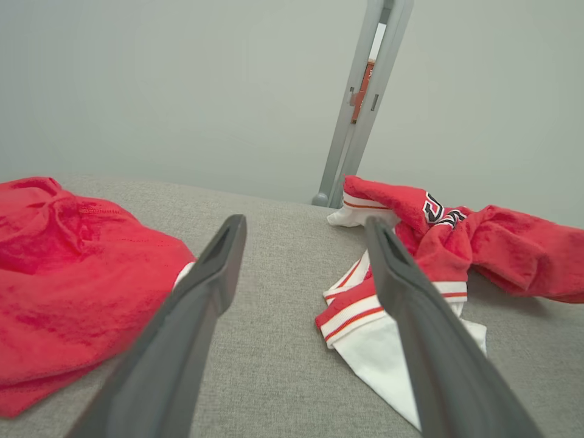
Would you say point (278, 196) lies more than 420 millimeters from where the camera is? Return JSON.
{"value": true}
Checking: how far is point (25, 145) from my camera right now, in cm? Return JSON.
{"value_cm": 66.2}
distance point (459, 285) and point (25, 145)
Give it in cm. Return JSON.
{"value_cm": 88.7}
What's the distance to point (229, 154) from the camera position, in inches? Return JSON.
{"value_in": 27.6}
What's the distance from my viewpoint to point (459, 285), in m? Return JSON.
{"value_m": 0.250}
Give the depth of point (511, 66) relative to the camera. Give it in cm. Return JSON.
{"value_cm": 61.2}
